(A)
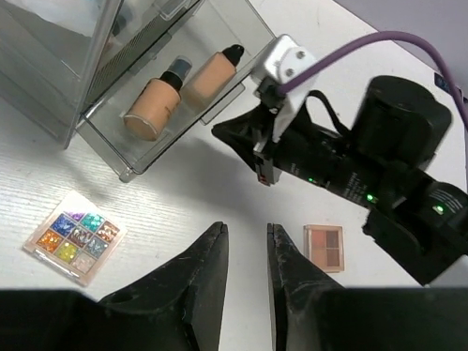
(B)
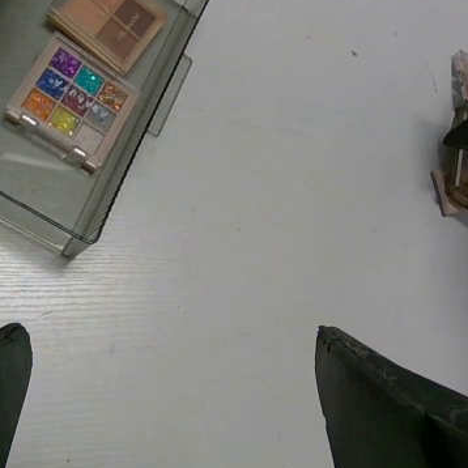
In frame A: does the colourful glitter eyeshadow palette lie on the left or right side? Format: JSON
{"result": "left"}

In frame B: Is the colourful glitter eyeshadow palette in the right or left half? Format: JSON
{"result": "left"}

